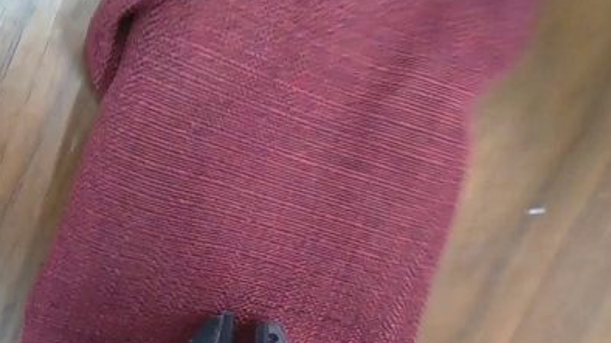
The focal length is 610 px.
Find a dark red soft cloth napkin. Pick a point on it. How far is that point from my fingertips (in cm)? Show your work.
Where the fingertips would meet: pixel (243, 333), depth ~ 14.8 cm
Dark red soft cloth napkin: pixel (292, 53), depth ~ 13.7 cm
Ahead = object depth - fingertip depth = 13.7 - 14.8 = -1.1 cm
Right of the fingertips ~ 1.2 cm
Down from the fingertips ~ -6.5 cm
Total distance = sqrt(ahead**2 + right**2 + down**2) = sqrt((-1.1)**2 + 1.2**2 + (-6.5)**2) = 6.7 cm
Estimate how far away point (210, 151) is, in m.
0.14
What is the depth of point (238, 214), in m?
0.14
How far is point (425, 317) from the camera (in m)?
0.19
